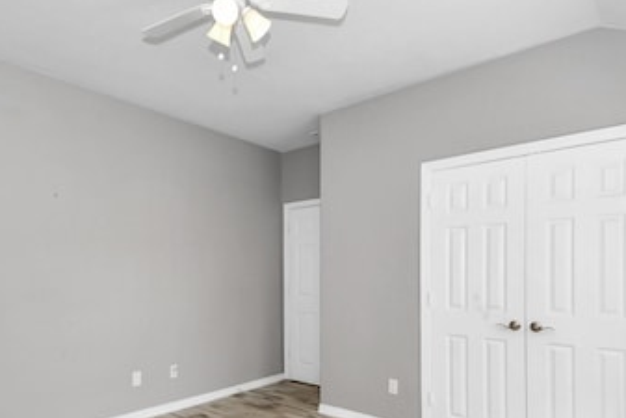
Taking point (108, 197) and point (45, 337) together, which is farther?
point (108, 197)

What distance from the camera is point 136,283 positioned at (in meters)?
3.83

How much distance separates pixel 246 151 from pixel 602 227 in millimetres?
3407

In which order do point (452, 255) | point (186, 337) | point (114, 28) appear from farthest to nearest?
1. point (186, 337)
2. point (452, 255)
3. point (114, 28)

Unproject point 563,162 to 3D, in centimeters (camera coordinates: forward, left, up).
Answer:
(316, -154, 25)

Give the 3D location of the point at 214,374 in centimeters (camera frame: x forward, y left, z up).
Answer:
(438, 104, -173)

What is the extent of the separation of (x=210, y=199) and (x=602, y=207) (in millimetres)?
3253

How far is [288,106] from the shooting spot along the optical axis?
4196 mm

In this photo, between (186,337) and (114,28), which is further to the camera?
(186,337)

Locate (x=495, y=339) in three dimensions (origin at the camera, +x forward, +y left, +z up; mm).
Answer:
(3227, -1245, -936)

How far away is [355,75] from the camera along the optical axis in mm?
3627

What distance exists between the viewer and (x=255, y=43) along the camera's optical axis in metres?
2.41

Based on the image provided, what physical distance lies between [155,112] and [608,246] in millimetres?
3660

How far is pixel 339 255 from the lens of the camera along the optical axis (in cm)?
409

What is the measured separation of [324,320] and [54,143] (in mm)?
2700

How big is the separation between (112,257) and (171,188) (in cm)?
91

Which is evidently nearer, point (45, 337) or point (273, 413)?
point (45, 337)

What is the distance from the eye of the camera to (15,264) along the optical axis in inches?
121

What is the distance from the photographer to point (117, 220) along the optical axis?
3788 mm

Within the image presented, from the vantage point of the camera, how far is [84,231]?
3.53m

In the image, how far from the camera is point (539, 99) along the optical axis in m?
3.30

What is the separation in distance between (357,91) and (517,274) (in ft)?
6.09

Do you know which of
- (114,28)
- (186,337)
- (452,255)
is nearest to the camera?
(114,28)
